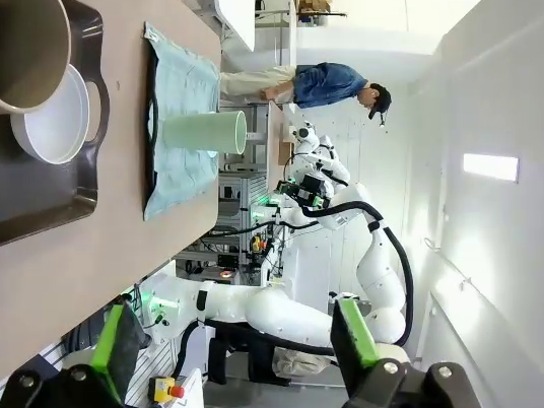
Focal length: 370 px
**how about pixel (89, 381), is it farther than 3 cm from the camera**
Yes

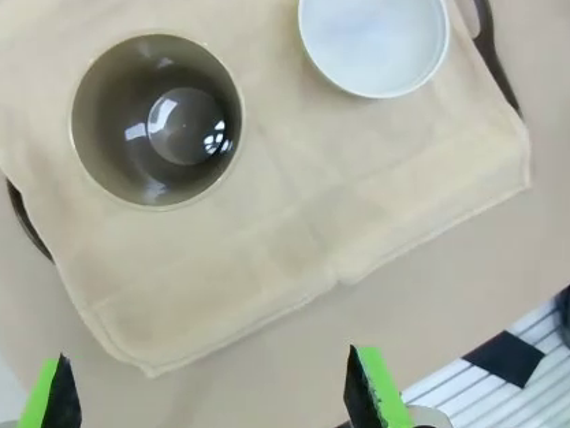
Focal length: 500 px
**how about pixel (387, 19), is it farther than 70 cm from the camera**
No

